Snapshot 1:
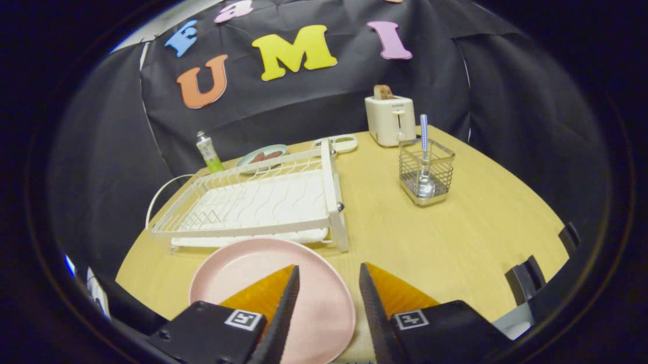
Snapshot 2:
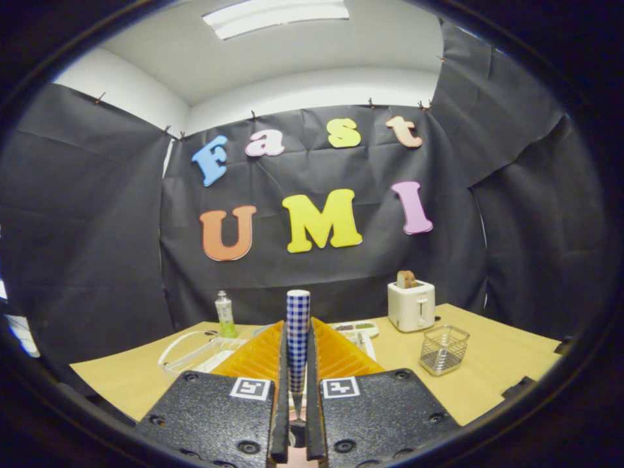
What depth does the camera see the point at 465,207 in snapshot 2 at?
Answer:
35.5 inches
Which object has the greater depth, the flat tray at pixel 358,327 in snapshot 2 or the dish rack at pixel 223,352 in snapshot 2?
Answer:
the flat tray
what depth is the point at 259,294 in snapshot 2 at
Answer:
36.3 inches
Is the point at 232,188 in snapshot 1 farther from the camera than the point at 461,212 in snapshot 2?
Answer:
no
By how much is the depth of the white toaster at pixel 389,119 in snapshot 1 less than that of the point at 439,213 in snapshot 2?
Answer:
17.2 inches
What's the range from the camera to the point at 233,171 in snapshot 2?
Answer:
41.6 inches
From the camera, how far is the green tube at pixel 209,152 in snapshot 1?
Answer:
23.8 inches
